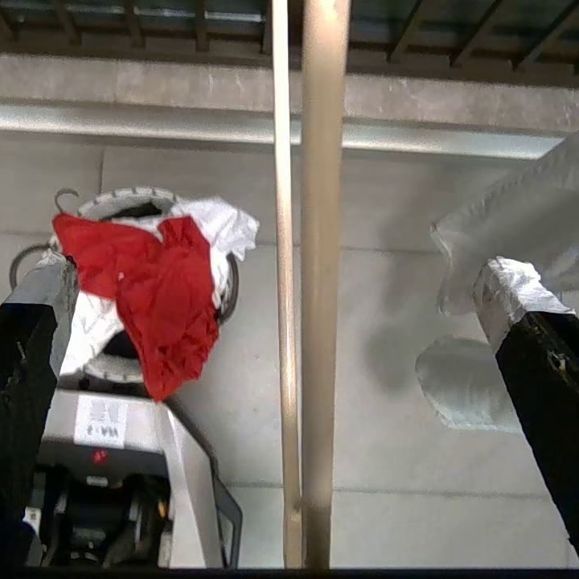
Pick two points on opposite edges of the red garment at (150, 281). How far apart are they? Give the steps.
Actual span ≈ 19.1 cm
Endpoints: (116, 303), (209, 245)
Span in the image = √((209 - 116)² + (303 - 245)²) = 110 px
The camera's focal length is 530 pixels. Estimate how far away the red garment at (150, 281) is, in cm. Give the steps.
Depth = focal length · actual span / span in the image = 530 · 19.1 / 110 = 92.0 cm
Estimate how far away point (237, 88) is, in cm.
106.6
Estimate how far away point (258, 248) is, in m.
1.29
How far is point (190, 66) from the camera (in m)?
1.07
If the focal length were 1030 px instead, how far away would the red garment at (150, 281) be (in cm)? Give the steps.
Depth = focal length · actual span / span in the image = 1030 · 19.1 / 110 = 178.8 cm
